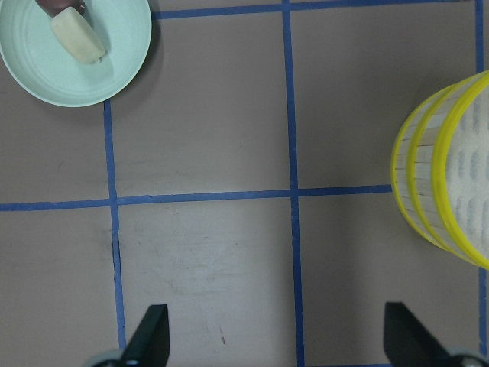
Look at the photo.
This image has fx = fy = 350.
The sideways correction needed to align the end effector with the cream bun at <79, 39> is 21.2 centimetres left.
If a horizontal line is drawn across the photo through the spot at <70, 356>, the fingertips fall above it.
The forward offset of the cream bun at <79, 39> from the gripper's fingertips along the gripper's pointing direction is 28.2 centimetres.
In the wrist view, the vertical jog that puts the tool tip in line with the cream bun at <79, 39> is 20.2 centimetres up.
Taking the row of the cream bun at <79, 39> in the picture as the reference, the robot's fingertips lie below it.
